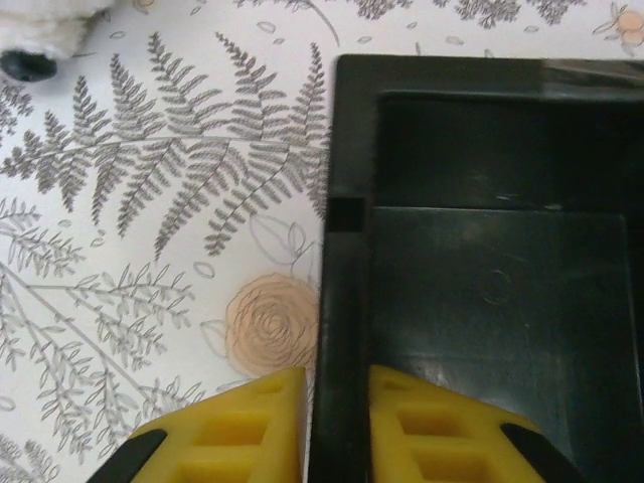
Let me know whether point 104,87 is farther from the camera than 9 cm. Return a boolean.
True
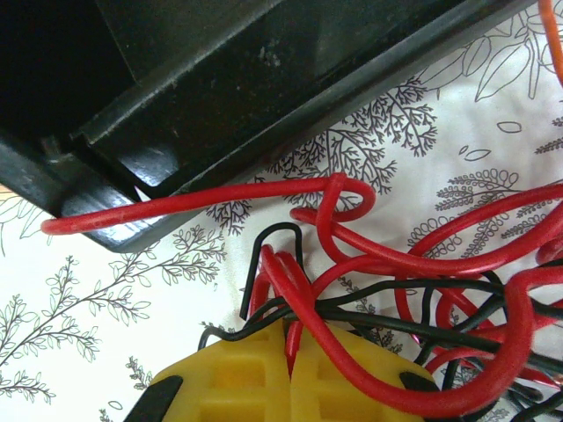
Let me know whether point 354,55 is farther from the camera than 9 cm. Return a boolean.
False
